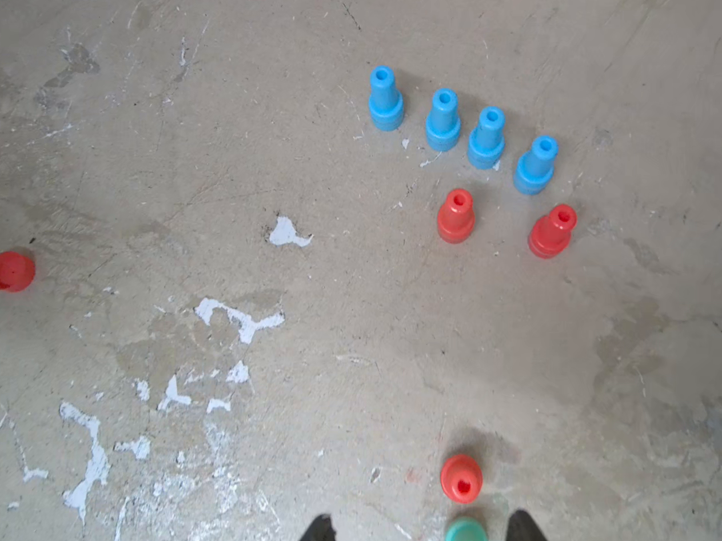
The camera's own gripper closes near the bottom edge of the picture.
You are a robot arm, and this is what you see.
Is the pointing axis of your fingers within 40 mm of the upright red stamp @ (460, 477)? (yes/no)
no
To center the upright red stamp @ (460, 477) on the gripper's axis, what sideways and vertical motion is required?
Right by 22 mm, down by 83 mm.
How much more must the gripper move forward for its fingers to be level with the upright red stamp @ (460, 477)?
Approx. 92 mm.
